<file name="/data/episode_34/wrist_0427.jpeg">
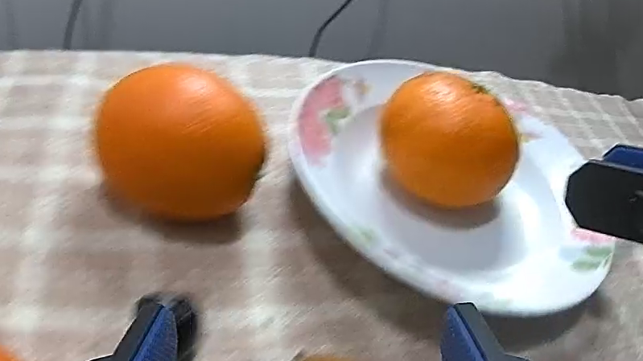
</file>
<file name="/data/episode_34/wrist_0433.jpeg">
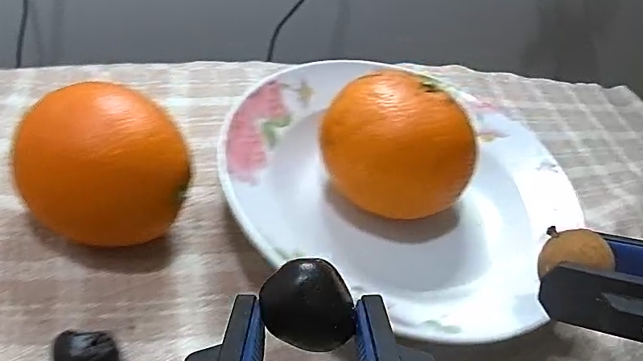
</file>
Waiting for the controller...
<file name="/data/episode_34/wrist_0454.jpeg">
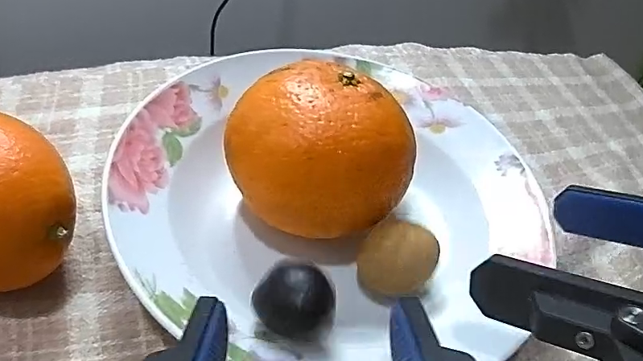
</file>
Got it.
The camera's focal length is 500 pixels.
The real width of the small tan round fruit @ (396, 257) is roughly 1.1 inches.
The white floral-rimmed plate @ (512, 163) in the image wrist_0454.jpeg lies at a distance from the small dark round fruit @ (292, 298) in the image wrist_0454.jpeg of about 5.0 inches.
